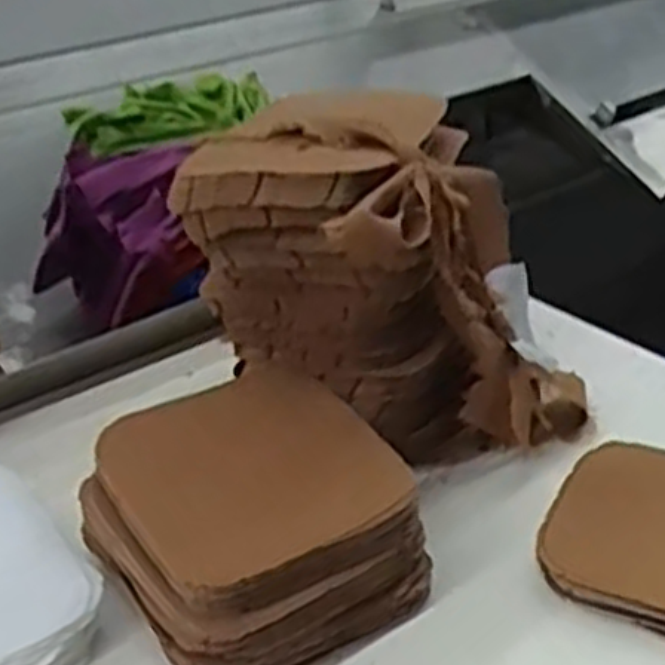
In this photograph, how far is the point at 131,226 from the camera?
726mm

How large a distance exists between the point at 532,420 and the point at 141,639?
241 mm

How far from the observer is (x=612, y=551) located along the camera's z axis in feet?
1.55

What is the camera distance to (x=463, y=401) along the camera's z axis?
0.55 meters

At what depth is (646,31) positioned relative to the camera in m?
1.35

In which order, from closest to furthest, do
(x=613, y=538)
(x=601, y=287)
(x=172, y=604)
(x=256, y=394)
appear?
(x=172, y=604) < (x=613, y=538) < (x=256, y=394) < (x=601, y=287)

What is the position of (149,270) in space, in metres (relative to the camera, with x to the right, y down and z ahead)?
(-0.128, -0.043, 0.735)

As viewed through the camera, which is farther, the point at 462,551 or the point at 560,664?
the point at 462,551

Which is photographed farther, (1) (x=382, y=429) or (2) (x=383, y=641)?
(1) (x=382, y=429)

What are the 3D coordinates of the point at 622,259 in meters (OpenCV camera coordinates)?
(0.457, -0.117, 1.556)

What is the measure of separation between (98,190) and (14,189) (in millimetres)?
203

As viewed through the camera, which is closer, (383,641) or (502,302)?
(383,641)

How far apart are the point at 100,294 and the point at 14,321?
7.6cm

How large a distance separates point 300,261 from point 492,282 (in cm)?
10.6

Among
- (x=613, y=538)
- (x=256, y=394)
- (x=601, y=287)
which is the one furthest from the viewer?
(x=601, y=287)

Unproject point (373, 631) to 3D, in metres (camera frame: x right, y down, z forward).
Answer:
(0.019, 0.137, 0.456)

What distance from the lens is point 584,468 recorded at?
0.53 m

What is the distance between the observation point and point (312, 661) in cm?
44.4

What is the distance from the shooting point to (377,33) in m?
1.22

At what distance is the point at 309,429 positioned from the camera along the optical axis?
0.52m

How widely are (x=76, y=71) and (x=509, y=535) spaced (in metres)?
0.69

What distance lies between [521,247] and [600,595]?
1154mm

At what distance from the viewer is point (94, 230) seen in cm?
75.4
